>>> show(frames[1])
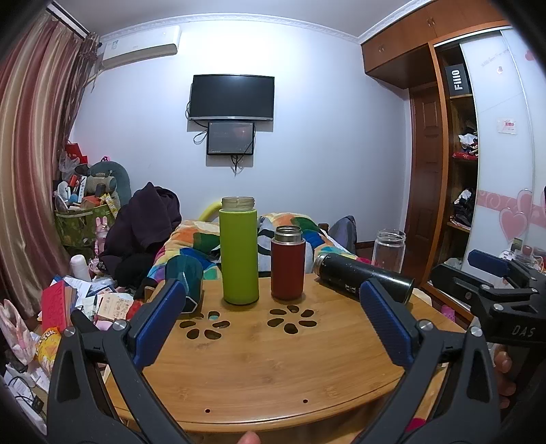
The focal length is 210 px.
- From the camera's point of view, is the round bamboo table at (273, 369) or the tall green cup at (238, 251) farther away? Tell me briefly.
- The tall green cup is deeper.
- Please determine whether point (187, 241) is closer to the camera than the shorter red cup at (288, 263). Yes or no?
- No
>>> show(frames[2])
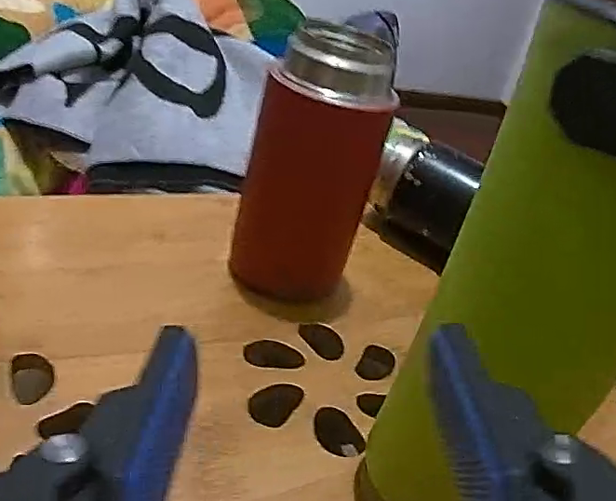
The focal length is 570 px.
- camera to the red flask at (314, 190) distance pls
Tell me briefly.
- Somewhere near 25.4 centimeters.
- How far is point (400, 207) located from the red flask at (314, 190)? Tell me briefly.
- ~10.8 centimeters
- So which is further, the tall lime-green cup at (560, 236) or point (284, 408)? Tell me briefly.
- It would be point (284, 408).
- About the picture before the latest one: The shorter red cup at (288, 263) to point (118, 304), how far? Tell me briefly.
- About 63.5 centimeters, straight-line.
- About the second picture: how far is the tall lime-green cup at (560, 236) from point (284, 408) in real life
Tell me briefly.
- 15.7 centimeters or so.
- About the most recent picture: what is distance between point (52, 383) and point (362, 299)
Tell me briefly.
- It comes to 16.7 centimeters.
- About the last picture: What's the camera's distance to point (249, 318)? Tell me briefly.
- About 27.5 centimeters from the camera.
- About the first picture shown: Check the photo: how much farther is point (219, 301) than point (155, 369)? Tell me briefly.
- It's 17.9 centimeters deeper.
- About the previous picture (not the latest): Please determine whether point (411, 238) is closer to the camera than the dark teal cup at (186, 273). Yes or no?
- No
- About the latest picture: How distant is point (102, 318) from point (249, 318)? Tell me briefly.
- approx 7.0 centimeters
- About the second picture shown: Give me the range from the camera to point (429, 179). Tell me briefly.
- Roughly 33.5 centimeters.
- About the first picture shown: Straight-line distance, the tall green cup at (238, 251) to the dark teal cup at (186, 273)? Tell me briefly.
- It comes to 10.0 centimeters.
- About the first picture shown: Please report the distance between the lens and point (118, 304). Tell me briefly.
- Roughly 54.0 centimeters from the viewpoint.
